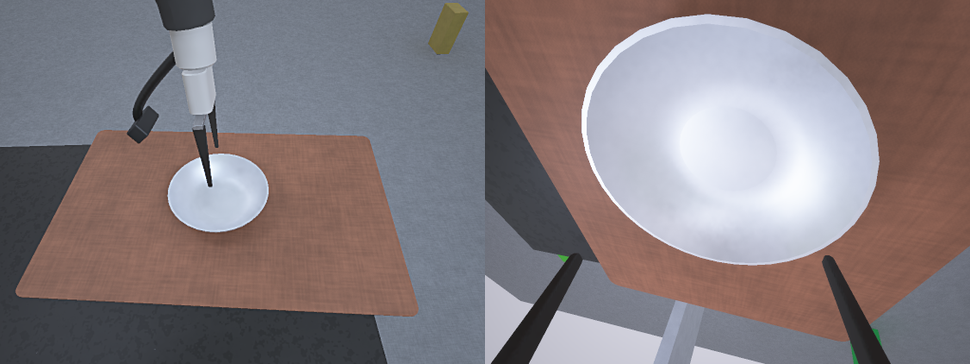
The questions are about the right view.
[request] If I'm looking through this camera, how far away is the surface at column 726, row 61?
[reply] Approximately 12.3 centimetres.
[request] How big is the depth gap between the surface at column 850, row 232 and the bowl at column 729, row 139?
[reply] My estimate is 4.0 centimetres.
[request] What distance is the surface at column 963, row 150 from the camera at?
[reply] The camera is 14.6 centimetres from the surface at column 963, row 150.
[request] Identify whichever of the surface at column 741, row 49 and the surface at column 534, row 237 lies farther from the camera.
[reply] Farther: the surface at column 534, row 237
[request] farther from camera: the surface at column 879, row 38 or the surface at column 735, row 286?
[reply] The surface at column 735, row 286 is farther.
[request] Between the bowl at column 729, row 139 and the surface at column 735, row 286, what's the distance?
[reply] 21.8 centimetres or so.
